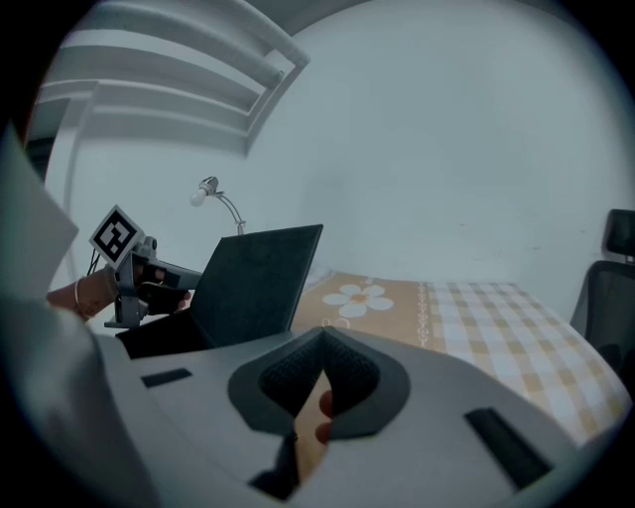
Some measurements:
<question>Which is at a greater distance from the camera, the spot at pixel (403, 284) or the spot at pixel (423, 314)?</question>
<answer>spot at pixel (403, 284)</answer>
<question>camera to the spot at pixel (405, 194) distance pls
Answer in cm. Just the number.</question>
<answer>41.2</answer>
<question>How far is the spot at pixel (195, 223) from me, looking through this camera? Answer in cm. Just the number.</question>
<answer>59.5</answer>
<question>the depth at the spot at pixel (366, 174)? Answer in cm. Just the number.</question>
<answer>46.0</answer>
